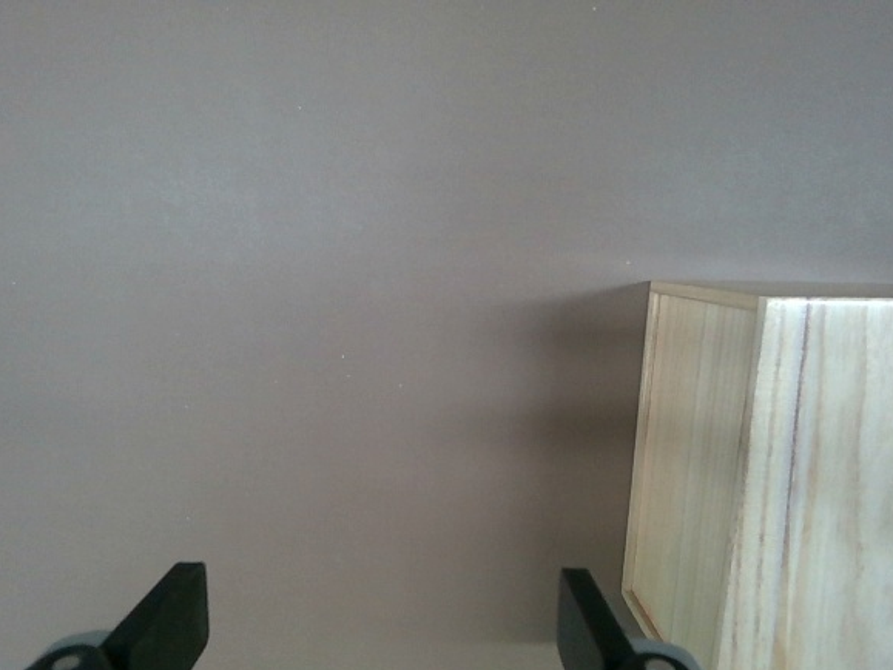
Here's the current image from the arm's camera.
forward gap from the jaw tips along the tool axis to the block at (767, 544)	25.8 cm
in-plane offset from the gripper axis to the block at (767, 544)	26.0 cm right / 8.1 cm down
